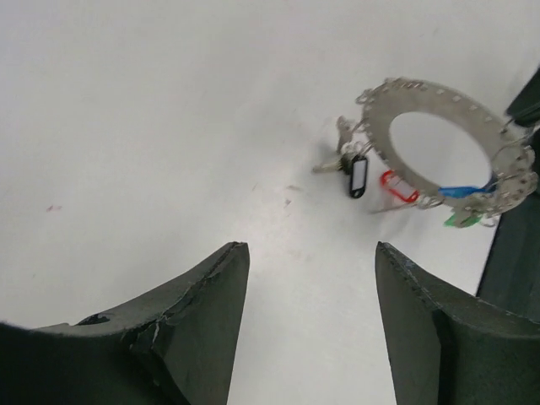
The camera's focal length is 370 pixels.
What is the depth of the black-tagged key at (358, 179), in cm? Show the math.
Real size ≈ 4.4 cm
Opposite edges: (358, 155), (358, 197)
Apparent size = 197 − 155 = 42 px
Distance = focal length × real size / apparent size = 370 × 4.4 / 42 = 38.8 cm
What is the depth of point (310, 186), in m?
0.381
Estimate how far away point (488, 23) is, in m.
0.500
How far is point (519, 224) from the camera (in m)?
0.441
